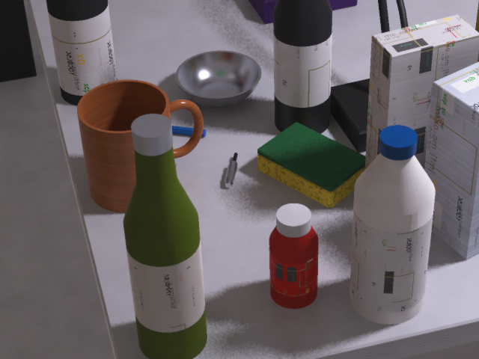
Input: Need depth of the plug at (231, 171) from the camera. (Unit: cm)
Output: 113.1
Input: Determine the distance from the bowl at (218, 78) to the plug at (231, 171). (Unit: cm)
Output: 17.7
Input: How much is the distance from the sponge at (311, 164) to the spot at pixel (118, 14)? (Unit: cm)
Output: 41.6
Input: What's the range from the camera to the mug at (117, 146)? (Unit: cm)
Output: 104.7
Input: What's the depth of the bowl at (218, 78) in this frame? (Unit: cm)
Output: 127.1
Input: Is the sponge at (311, 164) at less than 73 cm from the camera?
Output: no
Input: Could you estimate how far the spot at pixel (281, 274) is from the camera? (Unit: cm)
Output: 96.8
Input: What's the camera's distance to the spot at pixel (117, 105)? (Unit: cm)
Output: 112.0
